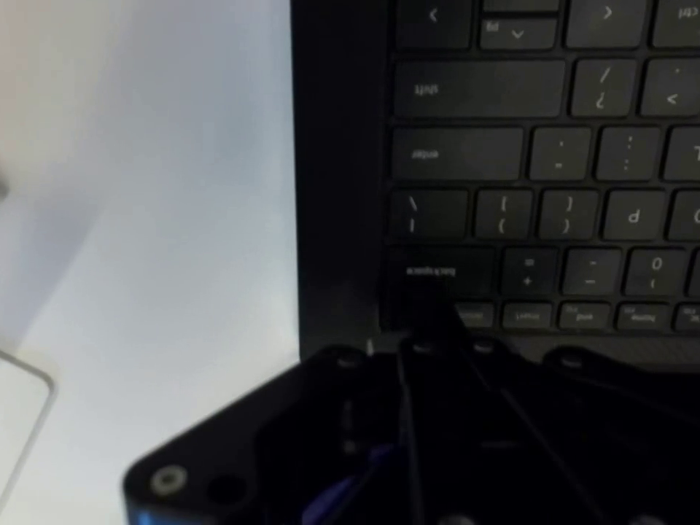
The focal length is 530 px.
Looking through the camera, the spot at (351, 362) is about 0.119 meters away.
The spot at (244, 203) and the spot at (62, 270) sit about 0.068 meters from each other.
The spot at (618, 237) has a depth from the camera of 0.167 meters.
